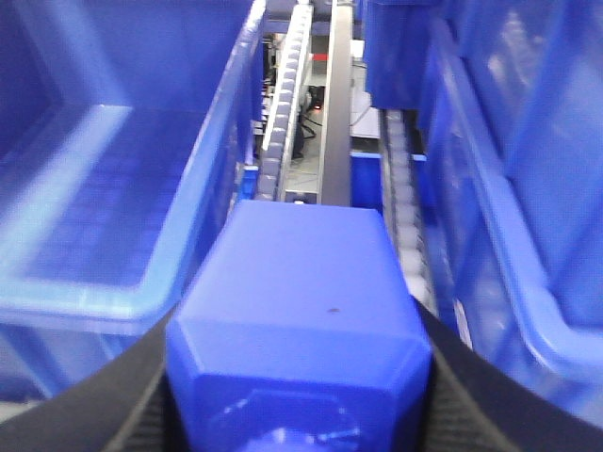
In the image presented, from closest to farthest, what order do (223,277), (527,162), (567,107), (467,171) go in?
(223,277)
(567,107)
(527,162)
(467,171)

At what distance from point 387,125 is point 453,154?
22.4cm

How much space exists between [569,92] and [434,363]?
25.1 centimetres

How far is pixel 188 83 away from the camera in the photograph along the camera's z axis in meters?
0.662

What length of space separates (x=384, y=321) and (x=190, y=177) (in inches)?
10.69

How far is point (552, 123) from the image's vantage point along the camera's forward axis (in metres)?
0.290

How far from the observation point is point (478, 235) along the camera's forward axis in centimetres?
38.9

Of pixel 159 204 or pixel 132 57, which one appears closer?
pixel 159 204

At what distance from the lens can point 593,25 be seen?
0.250 metres

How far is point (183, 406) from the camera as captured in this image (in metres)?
0.075

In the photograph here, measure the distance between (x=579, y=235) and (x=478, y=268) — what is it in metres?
0.143

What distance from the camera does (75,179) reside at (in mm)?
578

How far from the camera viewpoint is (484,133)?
38.3 cm

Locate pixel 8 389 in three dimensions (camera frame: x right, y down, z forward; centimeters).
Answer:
(-22.8, 13.9, 36.5)

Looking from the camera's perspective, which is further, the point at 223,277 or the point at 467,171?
the point at 467,171

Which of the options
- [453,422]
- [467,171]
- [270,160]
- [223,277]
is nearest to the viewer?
[453,422]

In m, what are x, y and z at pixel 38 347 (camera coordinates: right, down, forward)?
(-0.171, 0.089, 0.306)

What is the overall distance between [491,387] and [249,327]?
0.129 feet

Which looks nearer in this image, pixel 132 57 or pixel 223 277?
pixel 223 277

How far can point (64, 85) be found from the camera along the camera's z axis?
0.680 m

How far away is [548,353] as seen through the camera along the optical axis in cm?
25.6

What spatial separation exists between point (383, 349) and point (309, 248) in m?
0.034

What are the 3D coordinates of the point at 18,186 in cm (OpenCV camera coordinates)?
(-34.0, -3.0, 56.5)
